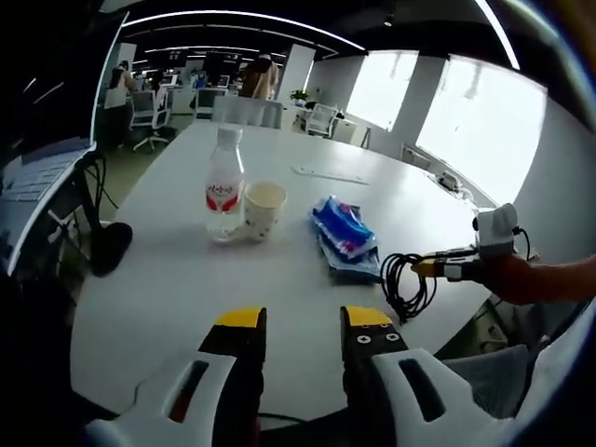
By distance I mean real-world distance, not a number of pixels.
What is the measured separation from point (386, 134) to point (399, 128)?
303 millimetres

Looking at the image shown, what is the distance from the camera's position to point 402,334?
238 millimetres

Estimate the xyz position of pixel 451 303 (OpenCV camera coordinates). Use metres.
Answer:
(0.321, 0.177, 0.310)

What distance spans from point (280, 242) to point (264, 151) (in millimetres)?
468

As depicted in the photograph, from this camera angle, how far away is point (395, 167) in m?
1.14

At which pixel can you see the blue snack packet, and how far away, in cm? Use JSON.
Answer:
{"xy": [345, 237], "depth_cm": 35.5}

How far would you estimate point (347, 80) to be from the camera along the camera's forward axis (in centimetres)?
403.0

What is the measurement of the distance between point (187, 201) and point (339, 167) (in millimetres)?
582

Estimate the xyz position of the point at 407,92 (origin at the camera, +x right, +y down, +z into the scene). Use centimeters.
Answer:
(181.0, -224.9, 252.5)

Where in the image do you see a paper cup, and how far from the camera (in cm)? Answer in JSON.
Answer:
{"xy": [263, 209], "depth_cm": 27.1}

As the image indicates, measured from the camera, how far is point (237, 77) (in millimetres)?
2554

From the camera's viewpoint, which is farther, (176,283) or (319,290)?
(319,290)

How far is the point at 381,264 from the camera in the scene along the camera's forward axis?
0.36 meters

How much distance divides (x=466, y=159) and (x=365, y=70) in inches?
130.20

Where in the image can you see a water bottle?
(224, 186)

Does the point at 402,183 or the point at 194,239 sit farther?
the point at 402,183

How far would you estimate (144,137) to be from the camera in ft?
6.60

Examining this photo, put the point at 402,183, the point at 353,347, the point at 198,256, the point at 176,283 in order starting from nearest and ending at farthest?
1. the point at 353,347
2. the point at 176,283
3. the point at 198,256
4. the point at 402,183

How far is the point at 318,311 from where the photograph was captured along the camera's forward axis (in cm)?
24.7

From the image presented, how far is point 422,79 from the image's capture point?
7.166 ft
